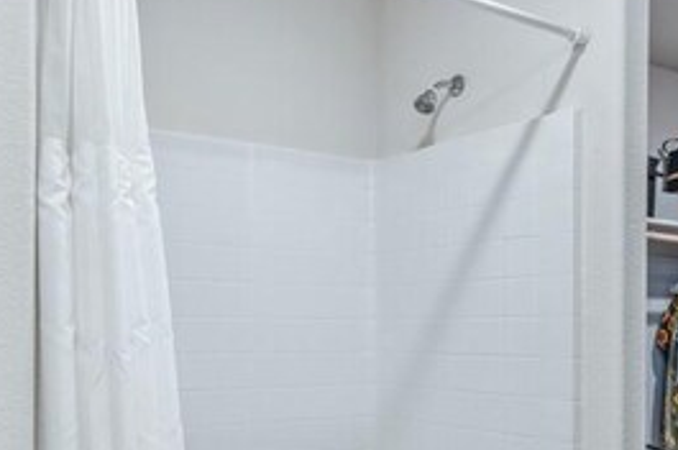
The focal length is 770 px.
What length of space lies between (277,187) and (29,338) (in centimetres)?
152

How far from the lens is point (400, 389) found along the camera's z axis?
2.68 metres

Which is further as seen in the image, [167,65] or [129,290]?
[167,65]

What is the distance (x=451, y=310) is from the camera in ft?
8.33

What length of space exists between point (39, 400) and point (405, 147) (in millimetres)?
1900

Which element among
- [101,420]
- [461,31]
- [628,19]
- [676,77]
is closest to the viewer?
[101,420]

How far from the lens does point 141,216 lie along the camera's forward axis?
4.28 feet

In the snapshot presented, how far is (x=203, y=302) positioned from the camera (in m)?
2.36

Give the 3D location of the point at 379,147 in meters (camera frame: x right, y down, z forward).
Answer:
(0.13, -0.28, 2.96)

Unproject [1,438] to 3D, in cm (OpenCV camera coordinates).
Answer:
(-51, 32, 107)

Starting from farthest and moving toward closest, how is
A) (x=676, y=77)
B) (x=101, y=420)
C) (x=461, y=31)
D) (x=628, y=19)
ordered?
1. (x=676, y=77)
2. (x=461, y=31)
3. (x=628, y=19)
4. (x=101, y=420)

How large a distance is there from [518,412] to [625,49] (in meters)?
1.03

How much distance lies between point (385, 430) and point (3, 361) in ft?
6.07

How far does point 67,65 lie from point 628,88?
1.52m

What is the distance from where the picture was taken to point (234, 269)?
2447 mm

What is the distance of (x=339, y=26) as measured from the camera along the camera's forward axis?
9.46 ft

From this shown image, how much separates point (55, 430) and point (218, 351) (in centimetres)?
121

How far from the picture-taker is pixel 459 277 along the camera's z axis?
253cm

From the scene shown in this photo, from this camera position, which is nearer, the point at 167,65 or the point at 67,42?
the point at 67,42

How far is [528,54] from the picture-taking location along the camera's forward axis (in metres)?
2.45

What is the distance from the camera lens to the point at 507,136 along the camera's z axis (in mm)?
2429

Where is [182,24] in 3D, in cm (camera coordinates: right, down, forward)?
(-50, -63, 245)

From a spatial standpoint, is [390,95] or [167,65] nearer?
[167,65]
